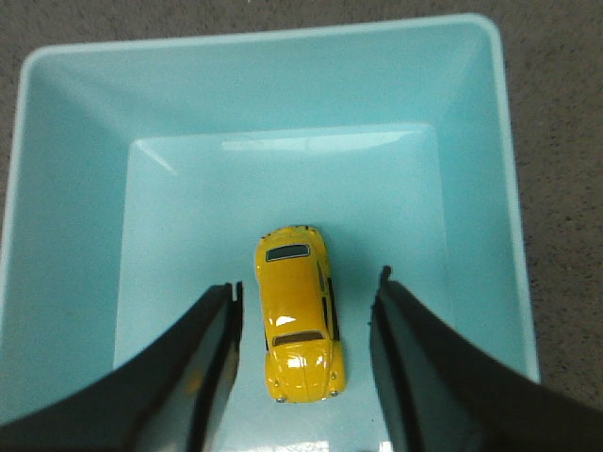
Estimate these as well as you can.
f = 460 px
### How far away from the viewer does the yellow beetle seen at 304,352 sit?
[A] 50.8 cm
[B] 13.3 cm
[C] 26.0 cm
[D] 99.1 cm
[C] 26.0 cm

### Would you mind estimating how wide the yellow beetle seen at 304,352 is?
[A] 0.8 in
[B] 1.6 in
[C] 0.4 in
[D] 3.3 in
[B] 1.6 in

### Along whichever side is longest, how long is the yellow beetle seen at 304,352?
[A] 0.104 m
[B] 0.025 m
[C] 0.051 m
[A] 0.104 m

